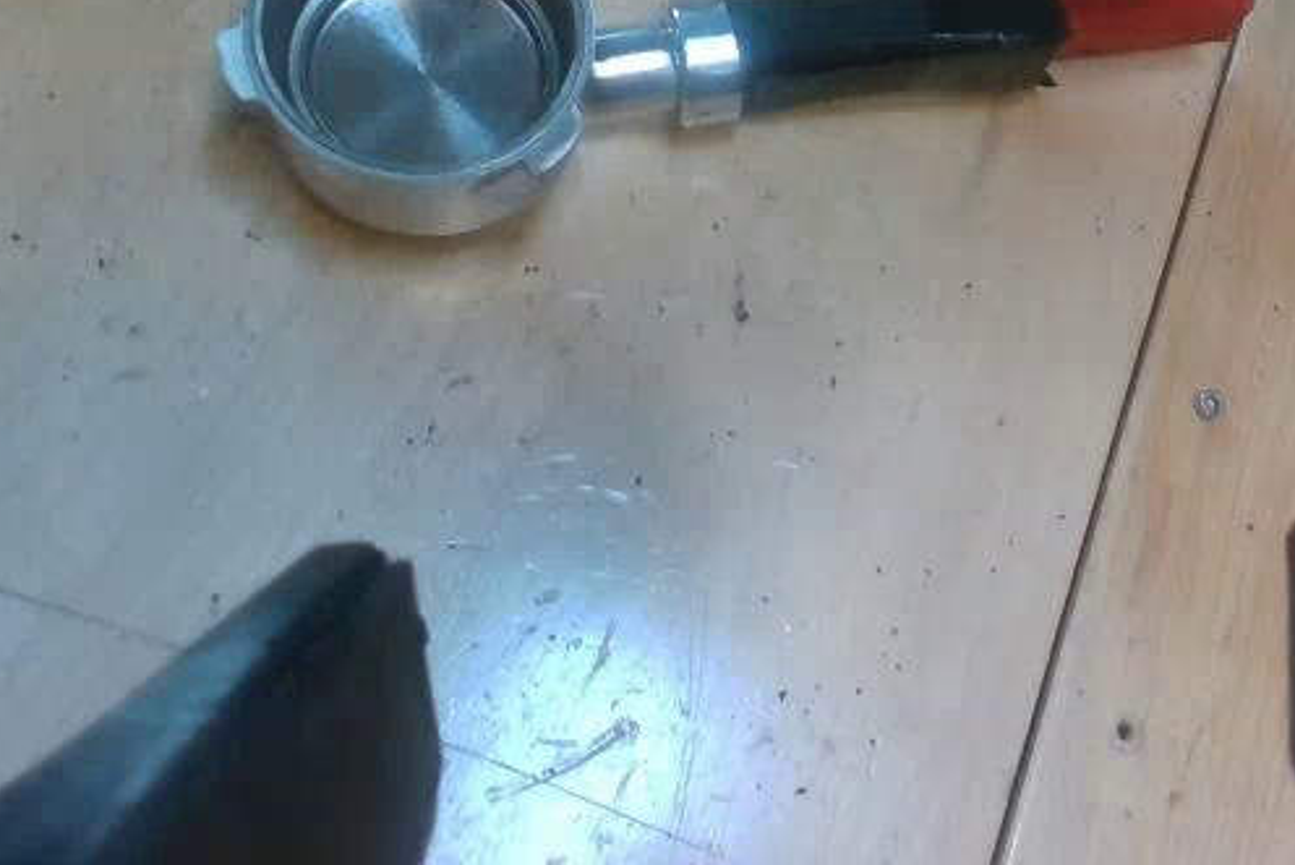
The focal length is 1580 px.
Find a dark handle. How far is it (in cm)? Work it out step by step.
Pixel: (969, 16)
Edge pixels: (744, 64), (1059, 3)
Apparent size = √((1059 - 744)² + (64 - 3)²) = 321 px
Physical size ≈ 6.8 cm
Distance = focal length × physical size / apparent size = 1580 × 6.8 / 321 = 33.5 cm
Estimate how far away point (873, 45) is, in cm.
32.2
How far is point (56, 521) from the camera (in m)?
0.271
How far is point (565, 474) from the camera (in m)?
0.295
